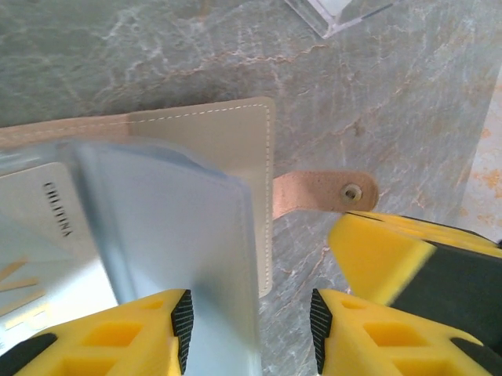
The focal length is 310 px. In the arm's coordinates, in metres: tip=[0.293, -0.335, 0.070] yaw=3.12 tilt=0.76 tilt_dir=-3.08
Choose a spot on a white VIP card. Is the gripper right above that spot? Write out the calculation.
White VIP card: at (45, 238)
Where the gripper would land: (161, 234)
Gap right in the picture ≈ -0.041 m
Gap up in the picture ≈ 0.021 m
Picture right, in the arm's axes = (cos(yaw), sin(yaw)) = (cos(3.12), sin(3.12)) = (-1.000, 0.022)
Picture up, in the arm's axes = (-sin(yaw), cos(yaw)) = (-0.022, -1.000)
Move = gap right × picture right + gap up × picture up = -0.041 × (-1.000, 0.022) + 0.021 × (-0.022, -1.000) = (0.041, -0.022) m
Target = tip + move = (0.293, -0.335) + (0.041, -0.022) = (0.334, -0.357) m
Length of the move = √(0.041² + (-0.022)²) = 0.047 m
Lined up (within 0.02 m)? 0.047 ≥ 0.02, so no
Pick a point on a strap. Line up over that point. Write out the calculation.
Strap: at (307, 191)
Where the gripper would land: (161, 234)
Gap right in the picture ≈ 0.089 m
Gap up in the picture ≈ -0.004 m
Picture right, in the arm's axes = (cos(yaw), sin(yaw)) = (cos(3.12), sin(3.12)) = (-1.000, 0.022)
Picture up, in the arm's axes = (-sin(yaw), cos(yaw)) = (-0.022, -1.000)
Move = gap right × picture right + gap up × picture up = 0.089 × (-1.000, 0.022) + (-0.004) × (-0.022, -1.000) = (-0.089, 0.006) m
Target = tip + move = (0.293, -0.335) + (-0.089, 0.006) = (0.204, -0.329) m
Length of the move = √((-0.089)² + 0.006²) = 0.089 m
Lined up already (within 0.02 m)? 0.089 ≥ 0.02, so no
